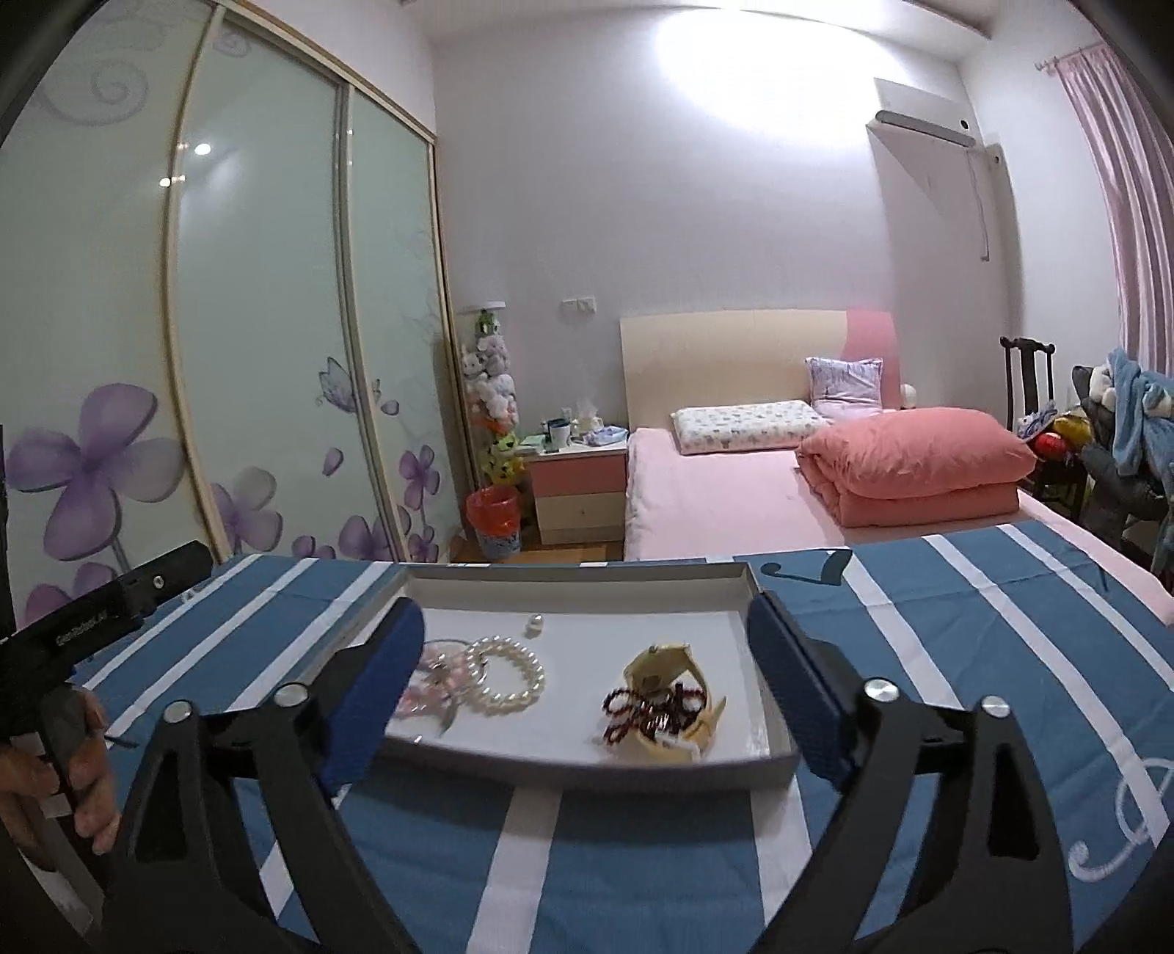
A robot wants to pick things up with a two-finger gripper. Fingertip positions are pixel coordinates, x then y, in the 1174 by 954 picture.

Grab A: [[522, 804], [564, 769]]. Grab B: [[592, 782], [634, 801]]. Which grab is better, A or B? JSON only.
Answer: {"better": "A", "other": "too_narrow"}

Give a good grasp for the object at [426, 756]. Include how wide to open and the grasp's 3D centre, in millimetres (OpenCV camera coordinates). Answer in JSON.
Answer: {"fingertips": [[568, 753], [577, 829]], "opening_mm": 55, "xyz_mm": [-8, 168, 202]}

